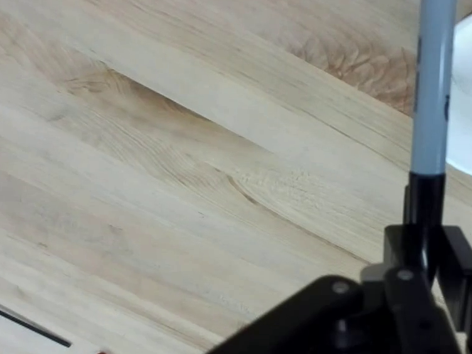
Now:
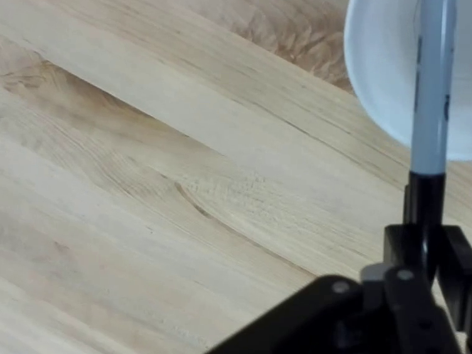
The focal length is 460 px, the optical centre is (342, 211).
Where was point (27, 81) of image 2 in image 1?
[91, 86]
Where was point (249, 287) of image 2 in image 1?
[290, 262]
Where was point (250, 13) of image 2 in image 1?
[305, 37]
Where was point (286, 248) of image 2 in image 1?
[325, 230]
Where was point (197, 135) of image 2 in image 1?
[250, 136]
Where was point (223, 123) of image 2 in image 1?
[274, 126]
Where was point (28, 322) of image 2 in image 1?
[79, 294]
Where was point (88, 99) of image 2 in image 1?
[150, 103]
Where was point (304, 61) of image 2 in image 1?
[350, 78]
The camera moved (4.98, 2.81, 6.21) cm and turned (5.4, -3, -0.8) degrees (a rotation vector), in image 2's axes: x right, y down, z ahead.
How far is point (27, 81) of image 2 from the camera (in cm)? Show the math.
Same point in image 1: (91, 86)
Lens distortion: small
Corrected for the turn = (91, 86) rotated by (-5.4, 3, 0.8) degrees = (128, 131)
Parallax in x = 128 - 27 = 101 px
Pixels from centre = 128 - 342 = -214 px
Depth = (focal length * move right - pixels from centre * move ahead) / parallax = (460 * 4.98 - (-214) * 6.21) / 101 = (2290.8 - (-1328.94)) / 101 = 3619.74 / 101 = 35.8 cm
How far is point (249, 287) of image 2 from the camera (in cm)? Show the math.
Same point in image 1: (290, 262)
Lens distortion: small
Corrected for the turn = (290, 262) rotated by (-5.4, 3, 0.8) degrees = (313, 306)
Parallax in x = 313 - 249 = 64 px
Pixels from centre = 313 - 342 = -29 px
Depth = (focal length * move right - pixels from centre * move ahead) / parallax = (460 * 4.98 - (-29) * 6.21) / 64 = (2290.8 - (-180.09)) / 64 = 2470.89 / 64 = 38.6 cm
